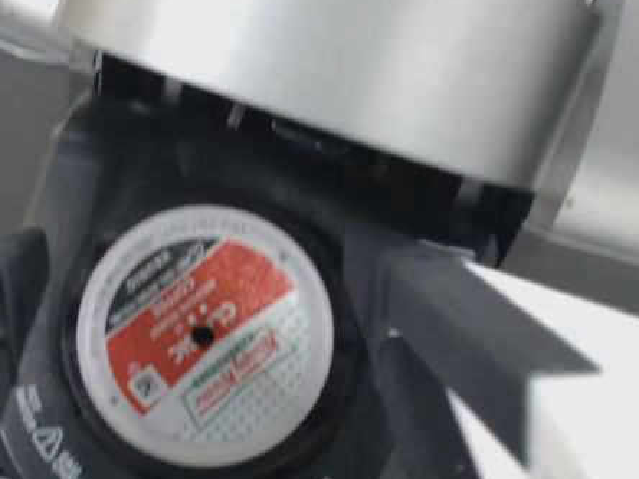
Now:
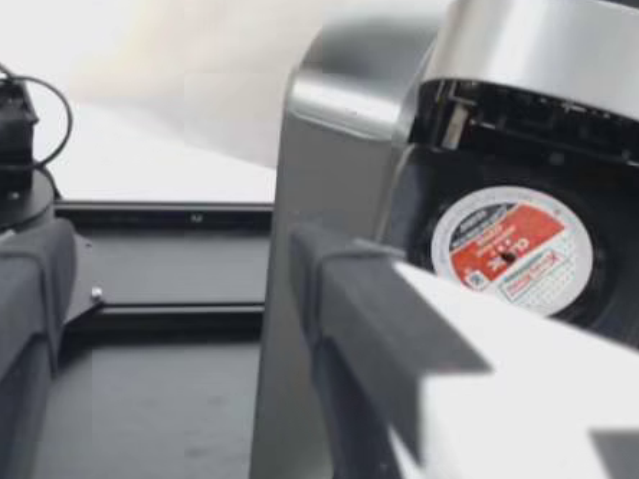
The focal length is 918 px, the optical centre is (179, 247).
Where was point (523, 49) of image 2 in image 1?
[203, 16]
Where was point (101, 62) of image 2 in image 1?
out of view
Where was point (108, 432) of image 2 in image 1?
out of view
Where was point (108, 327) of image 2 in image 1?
out of view
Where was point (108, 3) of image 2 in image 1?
out of view
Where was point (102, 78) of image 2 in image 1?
out of view
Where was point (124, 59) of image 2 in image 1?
out of view
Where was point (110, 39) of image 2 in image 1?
out of view
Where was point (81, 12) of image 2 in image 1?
out of view
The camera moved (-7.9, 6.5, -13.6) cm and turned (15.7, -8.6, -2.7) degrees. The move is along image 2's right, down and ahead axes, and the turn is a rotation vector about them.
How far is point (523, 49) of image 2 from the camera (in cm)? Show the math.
Match in image 1: (203, 16)
Lens distortion: small
Without the rotation = (203, 16) rotated by (-15.7, 8.6, 2.7) degrees = (345, 276)
Disparity in y = 276 − 49 = 227 px
Pixels from centre = 276 − 247 = 29 px
Depth = (focal length × move down − pixels from centre × move ahead) / disparity = (918 × 6.5 − 29 × (-13.6)) / 227 = (5967 − (-394.4)) / 227 = 6361.4 / 227 = 28.0 cm
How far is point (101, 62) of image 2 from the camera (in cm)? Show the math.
Match in image 1: out of view, so can't triangulate
Depth ≈ 105.0 cm
